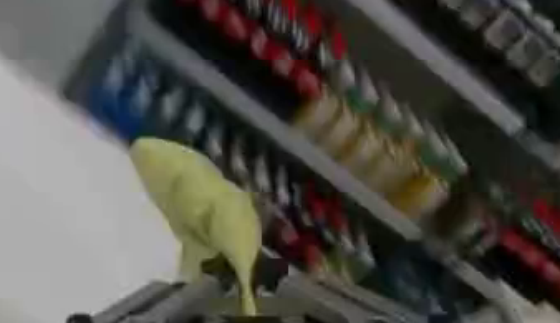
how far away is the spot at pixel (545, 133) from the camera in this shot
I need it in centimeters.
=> 130.5 cm
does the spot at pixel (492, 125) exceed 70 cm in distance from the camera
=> yes
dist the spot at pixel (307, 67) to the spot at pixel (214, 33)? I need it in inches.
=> 9.0 in
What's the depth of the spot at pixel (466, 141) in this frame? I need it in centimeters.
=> 151.5 cm
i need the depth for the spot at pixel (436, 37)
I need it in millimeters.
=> 1317 mm
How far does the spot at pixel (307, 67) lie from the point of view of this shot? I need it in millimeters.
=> 1277 mm
